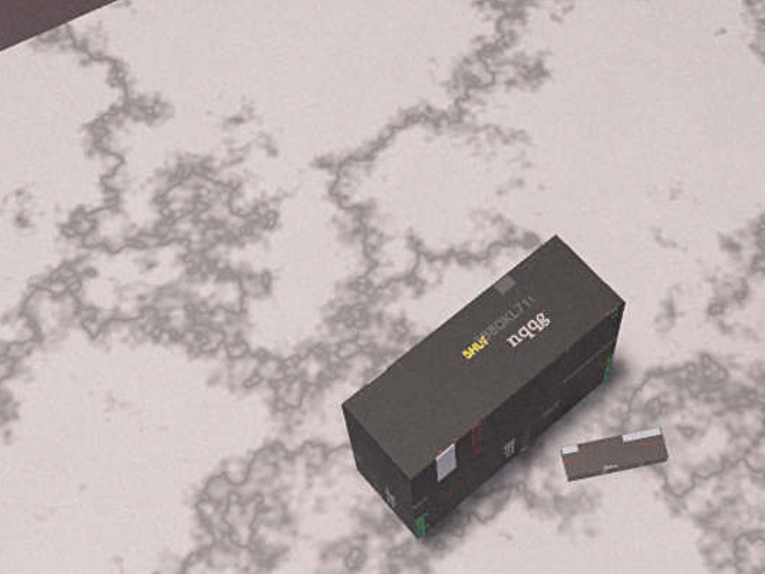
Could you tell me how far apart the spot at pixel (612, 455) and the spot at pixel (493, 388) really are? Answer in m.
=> 0.127
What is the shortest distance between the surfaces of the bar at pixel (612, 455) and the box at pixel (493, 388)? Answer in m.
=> 0.016
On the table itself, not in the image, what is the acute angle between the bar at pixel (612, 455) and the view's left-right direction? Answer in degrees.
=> 10
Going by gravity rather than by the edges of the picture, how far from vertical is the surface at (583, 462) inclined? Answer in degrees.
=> 90
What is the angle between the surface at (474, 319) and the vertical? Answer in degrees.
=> 90
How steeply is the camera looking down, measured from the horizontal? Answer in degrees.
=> 64
